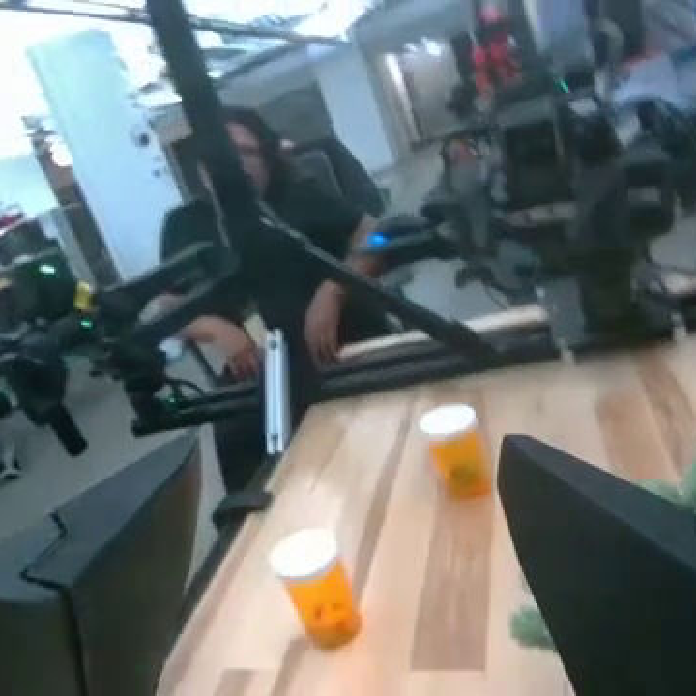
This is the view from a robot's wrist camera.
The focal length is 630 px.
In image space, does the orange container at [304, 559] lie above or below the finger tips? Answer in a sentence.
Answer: The orange container at [304, 559] appears below the finger tips in the camera image.
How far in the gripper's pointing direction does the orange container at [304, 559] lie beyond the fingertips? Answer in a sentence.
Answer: Moving straight along its axis, the tool tip reaches the level of the orange container at [304, 559] after 240 millimeters.
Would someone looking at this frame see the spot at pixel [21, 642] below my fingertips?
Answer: Yes.
